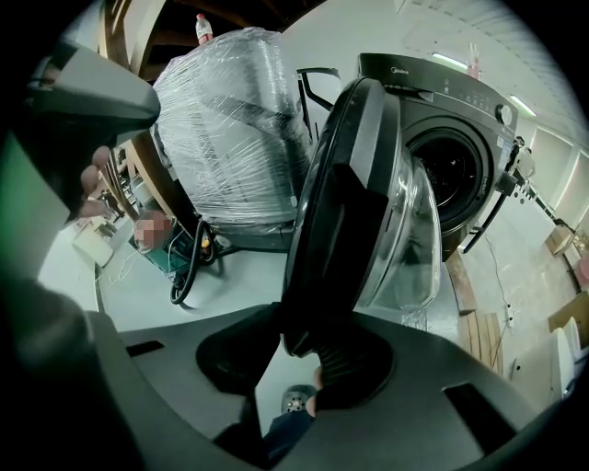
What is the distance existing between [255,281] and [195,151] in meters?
0.700

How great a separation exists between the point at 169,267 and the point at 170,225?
0.856 ft

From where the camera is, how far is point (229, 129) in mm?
386

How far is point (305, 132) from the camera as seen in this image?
1.995 feet

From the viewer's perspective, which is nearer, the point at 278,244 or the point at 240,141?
the point at 240,141

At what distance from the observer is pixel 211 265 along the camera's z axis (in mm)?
850

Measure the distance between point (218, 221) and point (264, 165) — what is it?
1.479ft

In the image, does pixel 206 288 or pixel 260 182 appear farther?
pixel 206 288

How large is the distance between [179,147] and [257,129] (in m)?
0.380

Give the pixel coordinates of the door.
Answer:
[350,202]

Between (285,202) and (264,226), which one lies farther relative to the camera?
(264,226)

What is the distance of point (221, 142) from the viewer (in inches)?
16.38

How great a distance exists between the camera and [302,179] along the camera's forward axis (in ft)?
1.980

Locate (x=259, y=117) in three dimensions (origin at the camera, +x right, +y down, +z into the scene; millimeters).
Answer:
(-131, -409, 378)

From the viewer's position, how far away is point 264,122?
15.56 inches

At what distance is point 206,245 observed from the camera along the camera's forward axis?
86.0 centimetres

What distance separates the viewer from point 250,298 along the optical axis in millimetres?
679

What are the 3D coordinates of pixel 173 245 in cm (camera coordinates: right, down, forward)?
(-71.8, 4.6, 64.9)
